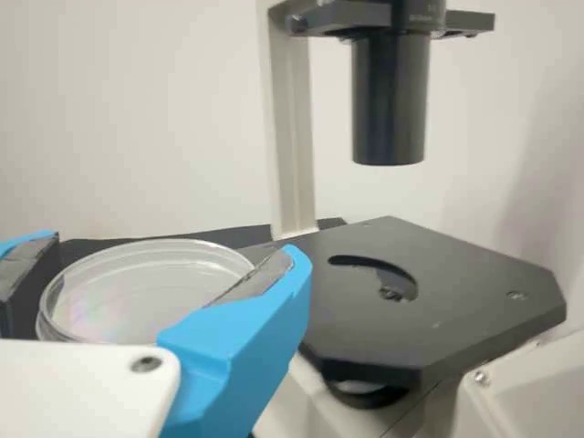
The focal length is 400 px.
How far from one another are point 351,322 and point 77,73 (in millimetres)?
796

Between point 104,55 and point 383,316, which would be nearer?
point 383,316

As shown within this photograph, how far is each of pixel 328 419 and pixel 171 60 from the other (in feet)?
2.307

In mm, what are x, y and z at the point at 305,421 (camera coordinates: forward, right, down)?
(302, 13, 152)

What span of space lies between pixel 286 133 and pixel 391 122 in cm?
13.5

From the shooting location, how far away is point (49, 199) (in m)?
0.890

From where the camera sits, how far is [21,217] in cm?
90.5

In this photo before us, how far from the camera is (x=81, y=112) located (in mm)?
813

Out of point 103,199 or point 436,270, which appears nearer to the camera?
point 436,270

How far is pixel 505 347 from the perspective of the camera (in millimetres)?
209

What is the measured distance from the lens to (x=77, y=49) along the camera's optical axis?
2.513 feet

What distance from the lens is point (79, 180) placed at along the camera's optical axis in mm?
871

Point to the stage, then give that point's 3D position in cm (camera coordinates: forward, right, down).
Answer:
[438,302], at (23.5, 8.8, 4.9)

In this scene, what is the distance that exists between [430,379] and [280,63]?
257 millimetres

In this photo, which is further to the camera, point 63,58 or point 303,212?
point 63,58

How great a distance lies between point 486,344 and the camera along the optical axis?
0.202m

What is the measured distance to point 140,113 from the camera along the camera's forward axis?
80.6 centimetres

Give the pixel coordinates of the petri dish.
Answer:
(138, 287)

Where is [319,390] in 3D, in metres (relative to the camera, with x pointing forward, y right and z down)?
(0.294, 0.023, 0.125)
